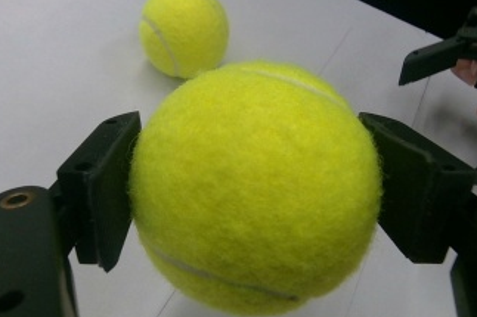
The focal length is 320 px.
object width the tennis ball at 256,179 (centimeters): 6.7
